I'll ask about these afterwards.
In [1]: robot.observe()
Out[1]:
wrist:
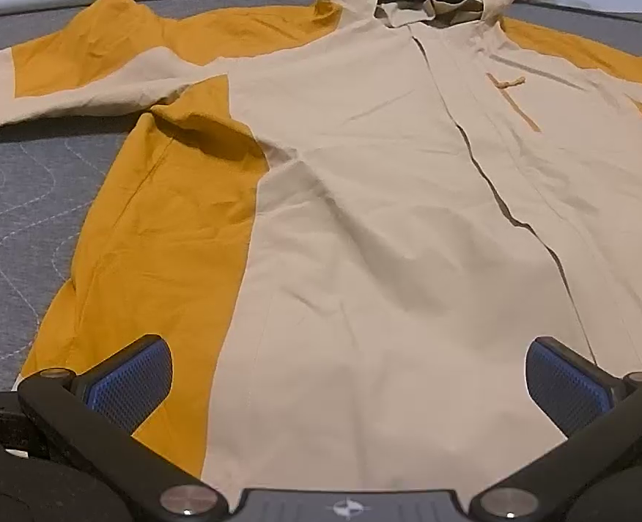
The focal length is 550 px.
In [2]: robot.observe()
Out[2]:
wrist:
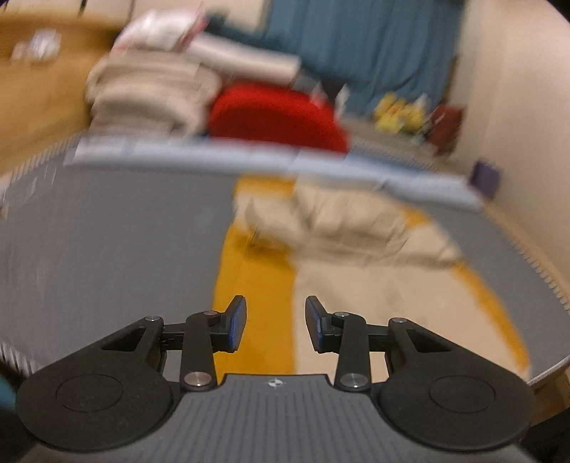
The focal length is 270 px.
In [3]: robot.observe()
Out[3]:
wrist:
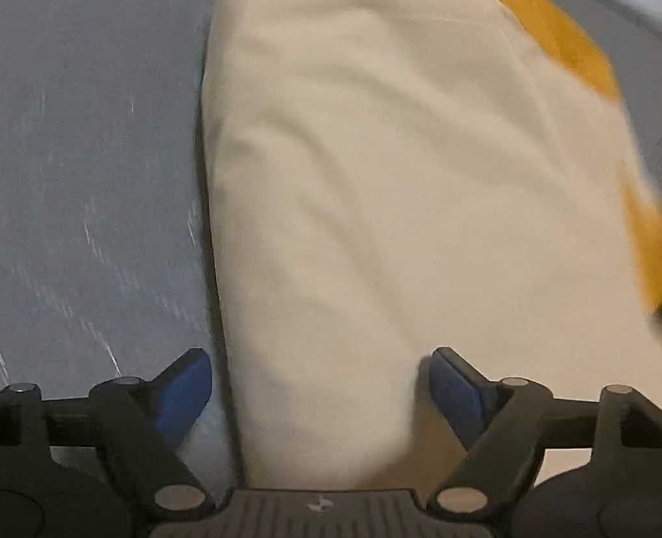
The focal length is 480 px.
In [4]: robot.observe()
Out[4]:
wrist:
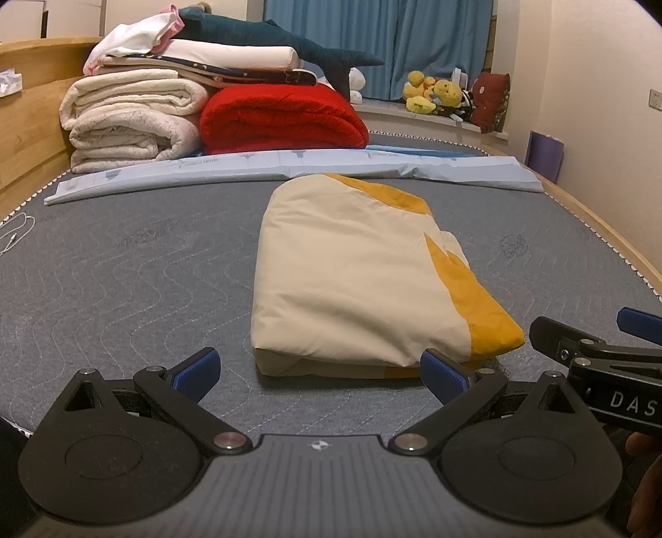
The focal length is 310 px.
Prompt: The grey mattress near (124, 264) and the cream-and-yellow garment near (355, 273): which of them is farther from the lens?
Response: the grey mattress

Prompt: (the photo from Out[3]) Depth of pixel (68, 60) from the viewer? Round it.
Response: 10in

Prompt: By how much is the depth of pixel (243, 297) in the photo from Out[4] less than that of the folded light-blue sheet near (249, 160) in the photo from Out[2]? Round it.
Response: 19in

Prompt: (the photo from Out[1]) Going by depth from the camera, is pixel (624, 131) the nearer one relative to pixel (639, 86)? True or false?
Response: true

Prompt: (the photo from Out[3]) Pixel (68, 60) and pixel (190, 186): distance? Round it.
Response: 5in

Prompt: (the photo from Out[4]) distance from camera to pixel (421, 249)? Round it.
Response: 17in

